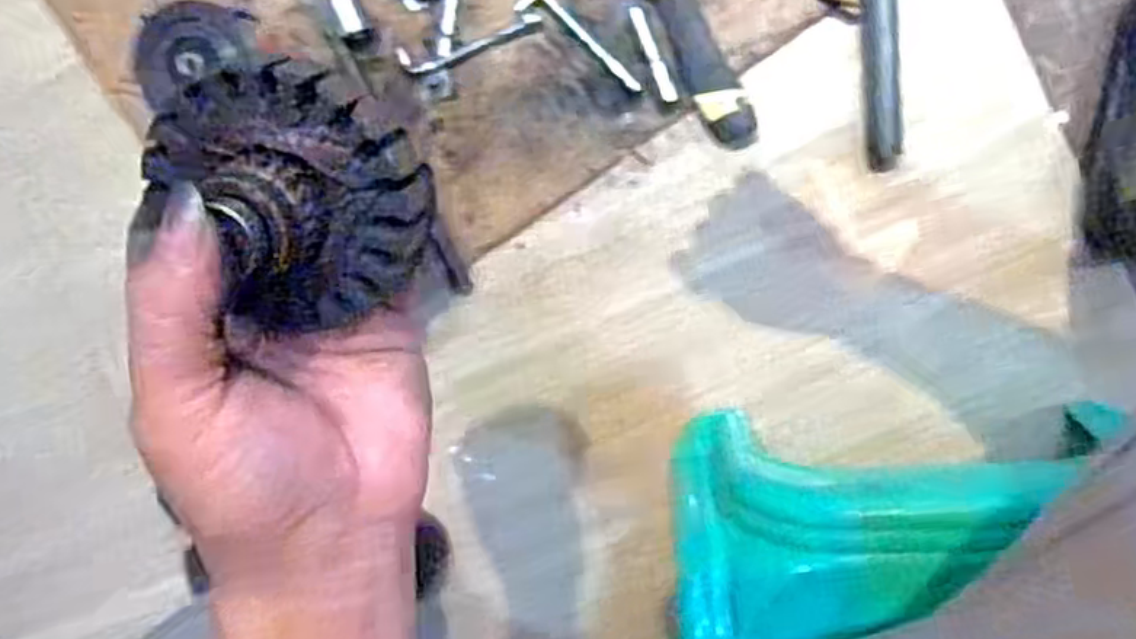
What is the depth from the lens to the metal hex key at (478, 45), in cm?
74.8
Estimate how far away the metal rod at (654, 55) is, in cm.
72.6
